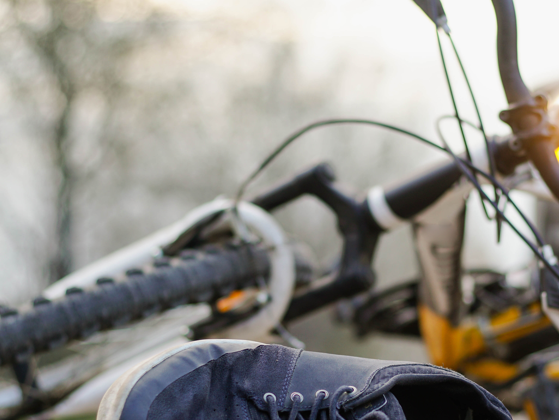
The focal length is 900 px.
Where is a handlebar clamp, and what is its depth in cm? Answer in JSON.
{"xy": [529, 120], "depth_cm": 72.8}
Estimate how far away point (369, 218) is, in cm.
86.6
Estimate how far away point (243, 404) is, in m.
0.590
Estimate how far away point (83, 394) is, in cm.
88.5
